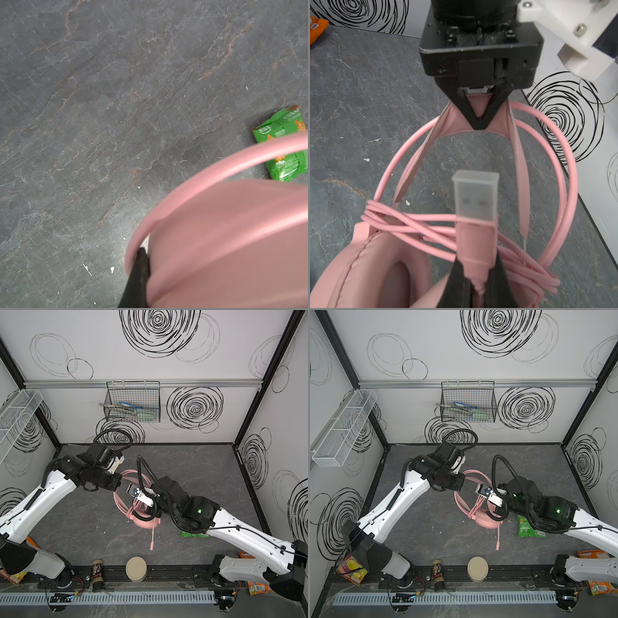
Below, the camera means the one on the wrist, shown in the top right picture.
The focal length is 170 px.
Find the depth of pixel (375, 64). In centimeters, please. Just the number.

46.8

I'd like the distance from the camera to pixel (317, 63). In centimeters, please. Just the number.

41.1

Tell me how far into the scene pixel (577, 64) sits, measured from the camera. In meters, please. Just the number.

0.126

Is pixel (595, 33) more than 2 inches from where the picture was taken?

yep

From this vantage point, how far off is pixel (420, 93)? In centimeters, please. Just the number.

48.5

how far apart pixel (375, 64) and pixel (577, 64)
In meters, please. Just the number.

0.491

